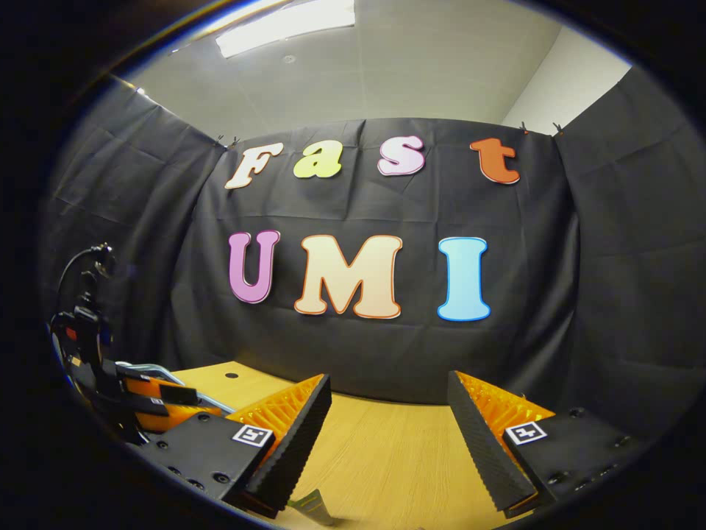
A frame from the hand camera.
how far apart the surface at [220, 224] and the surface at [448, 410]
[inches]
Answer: 54.0 in
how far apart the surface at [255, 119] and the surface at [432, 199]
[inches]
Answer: 112.0 in
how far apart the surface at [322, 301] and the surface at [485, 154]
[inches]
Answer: 37.2 in
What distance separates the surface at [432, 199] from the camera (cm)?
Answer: 80.4 cm
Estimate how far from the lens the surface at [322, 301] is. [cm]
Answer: 81.6 cm
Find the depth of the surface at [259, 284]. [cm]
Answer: 89.6 cm
